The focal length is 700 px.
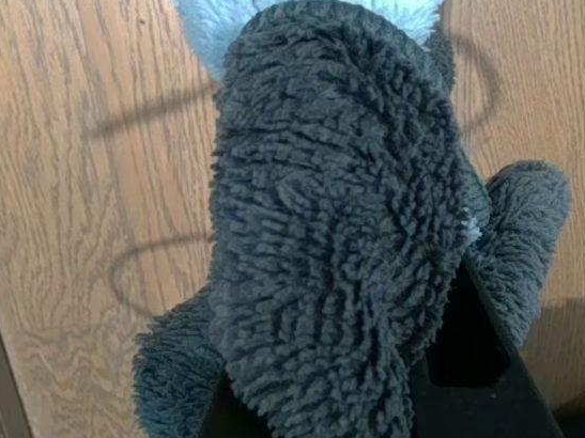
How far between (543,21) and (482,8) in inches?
1.63

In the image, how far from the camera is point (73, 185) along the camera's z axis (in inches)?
19.86

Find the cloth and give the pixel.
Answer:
[332, 190]

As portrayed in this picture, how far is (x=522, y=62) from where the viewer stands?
464 millimetres

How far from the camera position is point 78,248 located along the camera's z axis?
1.726ft

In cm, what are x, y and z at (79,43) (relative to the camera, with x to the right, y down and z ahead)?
(-14.1, -11.6, 46.0)

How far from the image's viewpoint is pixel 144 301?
1.794 ft

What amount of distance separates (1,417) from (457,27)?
17.83 inches

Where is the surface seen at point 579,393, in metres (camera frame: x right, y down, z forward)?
(0.236, 0.144, 0.576)

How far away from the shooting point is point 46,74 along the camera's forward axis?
1.540 ft

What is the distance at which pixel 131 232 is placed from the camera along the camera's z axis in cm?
52.1

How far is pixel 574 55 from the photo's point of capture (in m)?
0.462

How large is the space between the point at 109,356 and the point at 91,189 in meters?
0.146

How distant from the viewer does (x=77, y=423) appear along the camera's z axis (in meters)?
0.597

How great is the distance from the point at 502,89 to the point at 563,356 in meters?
0.231
